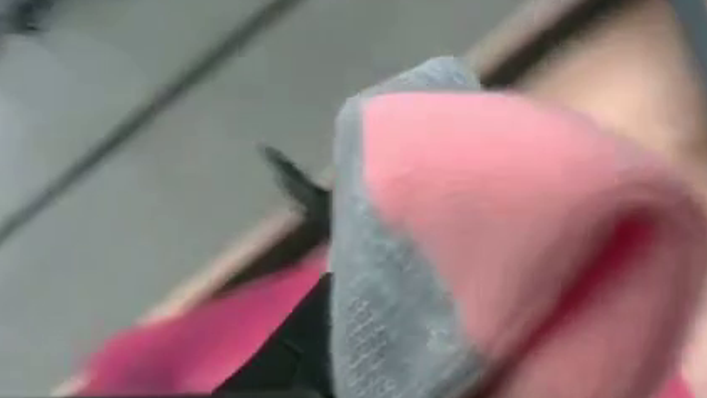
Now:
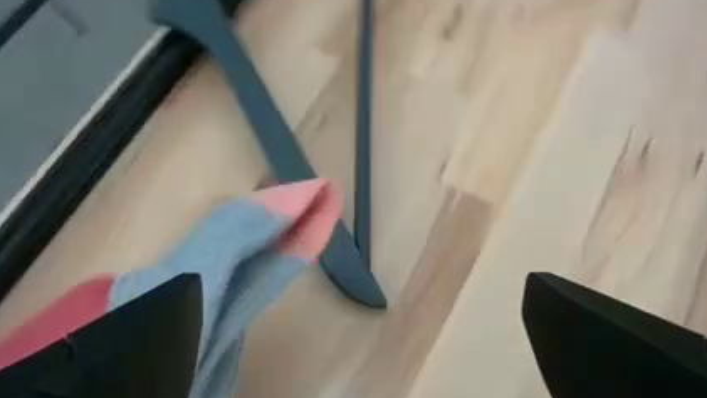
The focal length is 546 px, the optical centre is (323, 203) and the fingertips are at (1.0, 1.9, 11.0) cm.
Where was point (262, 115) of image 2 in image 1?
out of view
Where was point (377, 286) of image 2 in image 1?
out of view
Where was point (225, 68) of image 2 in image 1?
[678, 12]
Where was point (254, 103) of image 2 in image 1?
out of view
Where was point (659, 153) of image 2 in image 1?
out of view
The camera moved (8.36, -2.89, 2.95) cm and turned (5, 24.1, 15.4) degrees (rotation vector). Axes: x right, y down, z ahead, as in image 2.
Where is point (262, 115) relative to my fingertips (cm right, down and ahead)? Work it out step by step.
Same point in image 1: out of view, so can't triangulate
Depth: about 32.3 cm
Right of the camera = (x - centre x) * depth / focal length = (262 - 323) * 32.3 / 546 = -3.6 cm
Down from the camera = (y - centre y) * depth / focal length = (115 - 203) * 32.3 / 546 = -5.2 cm
Offset = (right, down, depth) - fingertips = (-3.6, -5.2, 32.3) - (1.0, 1.9, 11.0) = (-4.6, -7.1, 21.3) cm
Would closing now pinch that exact spot? no
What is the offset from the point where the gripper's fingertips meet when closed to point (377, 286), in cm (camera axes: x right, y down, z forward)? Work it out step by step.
Same point in image 1: out of view, so can't triangulate
Depth: about 27.8 cm
Right of the camera = (x - centre x) * depth / focal length = (377 - 323) * 27.8 / 546 = 2.7 cm
Down from the camera = (y - centre y) * depth / focal length = (286 - 203) * 27.8 / 546 = 4.2 cm
Offset = (right, down, depth) - fingertips = (2.7, 4.2, 27.8) - (1.0, 1.9, 11.0) = (1.7, 2.3, 16.8) cm
Would closing now pinch that exact spot? no
